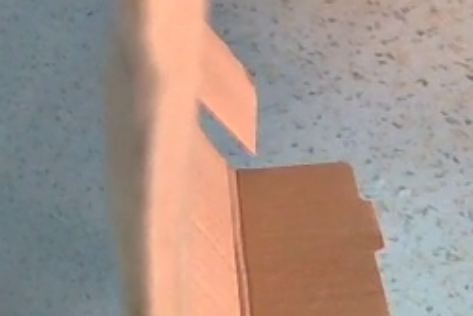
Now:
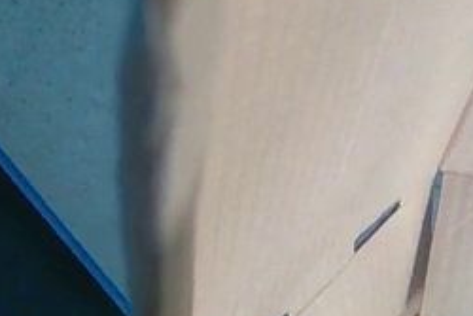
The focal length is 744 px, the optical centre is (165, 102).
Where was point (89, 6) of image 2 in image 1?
out of view
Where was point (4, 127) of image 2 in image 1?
out of view
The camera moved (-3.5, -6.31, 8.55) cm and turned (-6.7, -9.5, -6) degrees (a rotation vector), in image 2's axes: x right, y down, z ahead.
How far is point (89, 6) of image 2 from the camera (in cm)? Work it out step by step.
Match in image 1: out of view, so can't triangulate
Depth ~ 37.5 cm
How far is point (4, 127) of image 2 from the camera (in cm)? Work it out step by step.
Match in image 1: out of view, so can't triangulate
Depth ~ 59.1 cm
